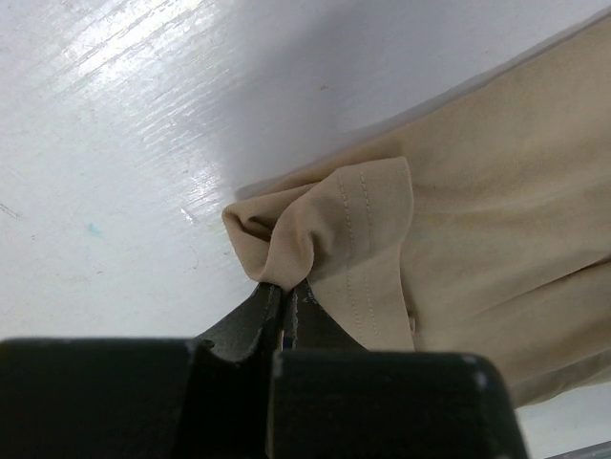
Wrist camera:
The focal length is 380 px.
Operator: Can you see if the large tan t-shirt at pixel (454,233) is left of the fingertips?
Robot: Nope.
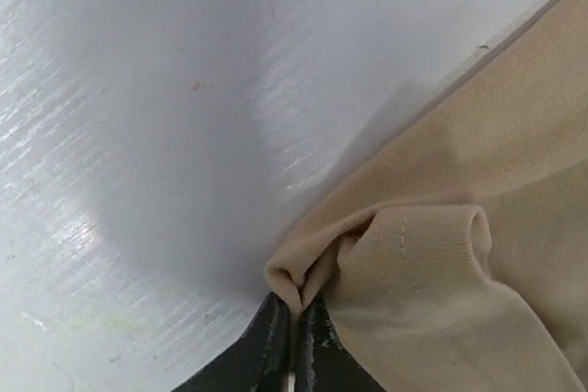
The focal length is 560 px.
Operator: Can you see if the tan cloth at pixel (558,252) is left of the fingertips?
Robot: Nope.
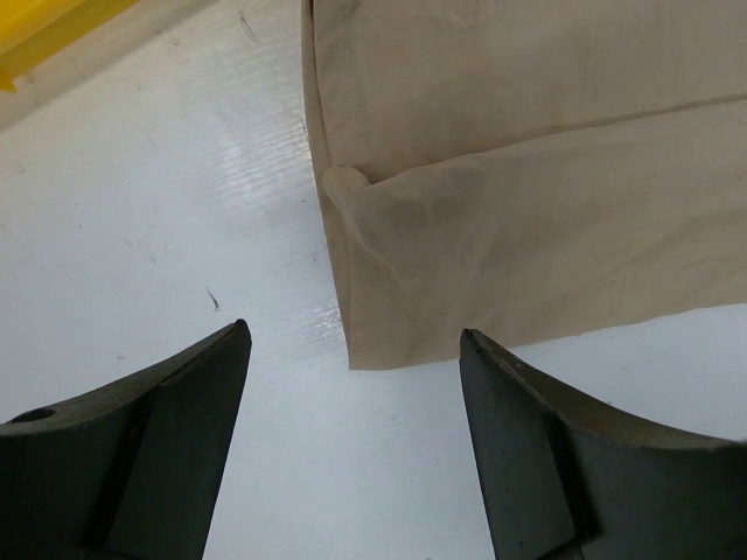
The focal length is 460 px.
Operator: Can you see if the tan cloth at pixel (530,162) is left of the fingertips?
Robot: Nope.
